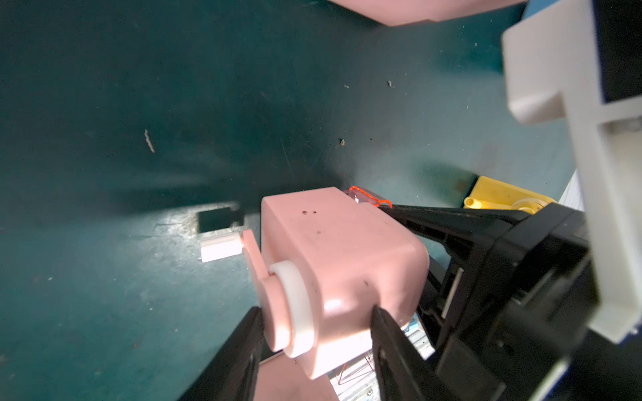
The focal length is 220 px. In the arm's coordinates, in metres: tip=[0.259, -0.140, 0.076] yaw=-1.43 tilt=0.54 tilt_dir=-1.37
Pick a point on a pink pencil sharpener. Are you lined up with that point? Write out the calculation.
Pink pencil sharpener: pixel (333, 250)
Going straight down, the gripper lands at: (318, 323)
Error right in the image: about 0.009 m
Error up in the image: about 0.029 m
Image right, in the arm's axes = (cos(yaw), sin(yaw)) = (cos(-1.43), sin(-1.43)) = (0.140, -0.990)
Image up, in the arm's axes = (-sin(yaw), cos(yaw)) = (0.990, 0.140)
Move = error right * image right + error up * image up = 0.009 * (0.140, -0.990) + 0.029 * (0.990, 0.140) = (0.030, -0.005) m
Goal = tip + move = (0.259, -0.140) + (0.030, -0.005) = (0.289, -0.145) m
Length of the move = sqrt(0.030^2 + (-0.005)^2) = 0.030 m
Lined up (within 0.02 m)? 0.030 >= 0.02, so no
